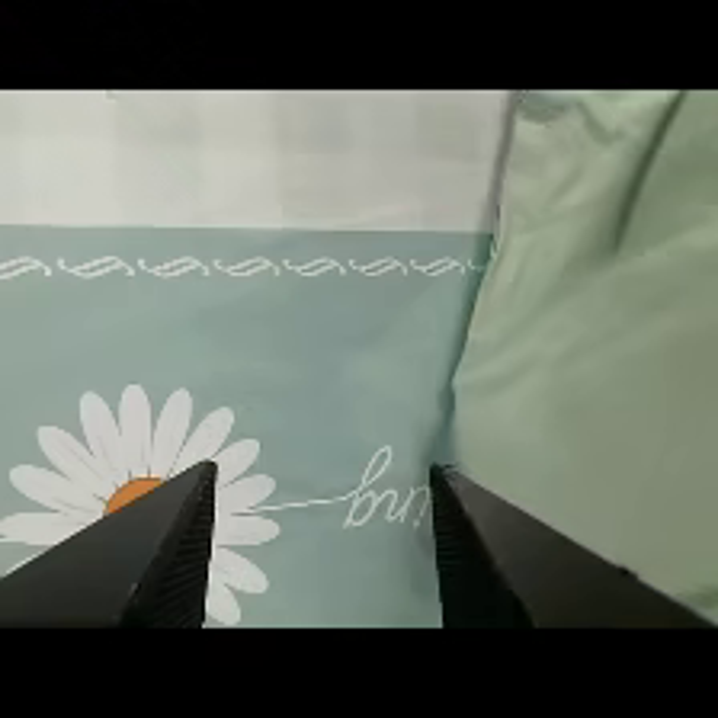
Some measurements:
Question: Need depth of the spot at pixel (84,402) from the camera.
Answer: 0.332 metres

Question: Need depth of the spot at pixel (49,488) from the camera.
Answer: 0.323 metres

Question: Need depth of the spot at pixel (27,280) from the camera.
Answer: 0.330 metres

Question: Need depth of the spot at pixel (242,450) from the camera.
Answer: 0.357 metres

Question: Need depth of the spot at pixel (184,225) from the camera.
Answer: 0.361 metres

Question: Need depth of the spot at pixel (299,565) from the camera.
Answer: 0.361 metres

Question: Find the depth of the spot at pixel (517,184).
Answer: 0.436 metres

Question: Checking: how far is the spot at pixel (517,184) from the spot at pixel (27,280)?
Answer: 0.267 metres

